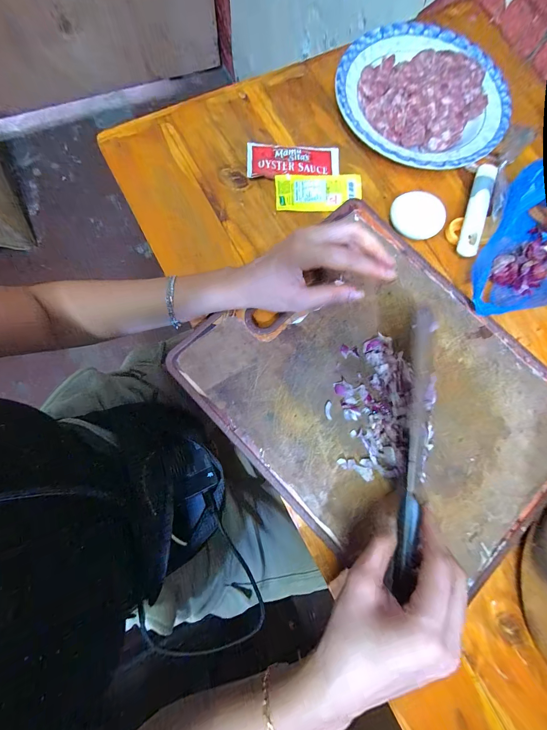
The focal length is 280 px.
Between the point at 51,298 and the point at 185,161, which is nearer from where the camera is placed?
the point at 51,298

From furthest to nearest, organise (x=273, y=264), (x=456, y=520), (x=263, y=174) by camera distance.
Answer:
(x=263, y=174) > (x=456, y=520) > (x=273, y=264)

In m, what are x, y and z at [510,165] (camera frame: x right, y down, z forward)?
(0.308, -0.258, 0.369)

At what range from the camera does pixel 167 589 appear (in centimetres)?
37.7

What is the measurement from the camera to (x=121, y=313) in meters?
0.29

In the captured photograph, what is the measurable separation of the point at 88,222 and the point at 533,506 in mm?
1613

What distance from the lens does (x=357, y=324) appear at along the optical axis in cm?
31.2

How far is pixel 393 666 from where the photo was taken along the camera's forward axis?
0.17 metres

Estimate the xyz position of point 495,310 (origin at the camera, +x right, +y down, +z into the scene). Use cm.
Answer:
(23.5, -5.8, 30.2)

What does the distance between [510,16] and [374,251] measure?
493mm

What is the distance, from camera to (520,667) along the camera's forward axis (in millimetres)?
274

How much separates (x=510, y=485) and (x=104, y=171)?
1.61 meters

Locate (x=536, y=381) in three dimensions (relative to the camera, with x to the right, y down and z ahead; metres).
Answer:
(0.282, 0.017, 0.305)

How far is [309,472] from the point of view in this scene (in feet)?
0.93

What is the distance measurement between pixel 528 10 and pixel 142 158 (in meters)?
0.55

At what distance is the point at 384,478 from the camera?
28.1 centimetres

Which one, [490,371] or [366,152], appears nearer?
[490,371]

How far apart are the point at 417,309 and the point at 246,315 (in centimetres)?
18.9

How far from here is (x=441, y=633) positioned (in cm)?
16.9

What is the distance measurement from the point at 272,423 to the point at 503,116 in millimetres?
470

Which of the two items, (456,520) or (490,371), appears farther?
(490,371)

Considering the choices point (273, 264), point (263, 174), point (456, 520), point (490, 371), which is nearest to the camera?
point (273, 264)

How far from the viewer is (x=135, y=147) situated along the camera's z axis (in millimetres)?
358
